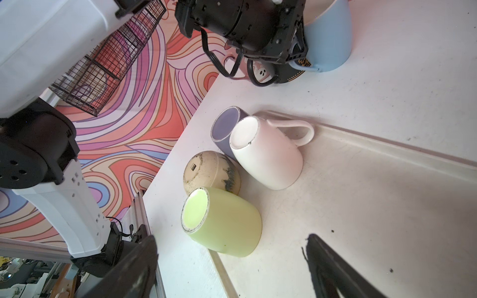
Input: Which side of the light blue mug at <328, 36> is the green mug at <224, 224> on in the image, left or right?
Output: left
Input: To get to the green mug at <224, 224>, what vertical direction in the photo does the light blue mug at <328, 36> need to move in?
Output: down
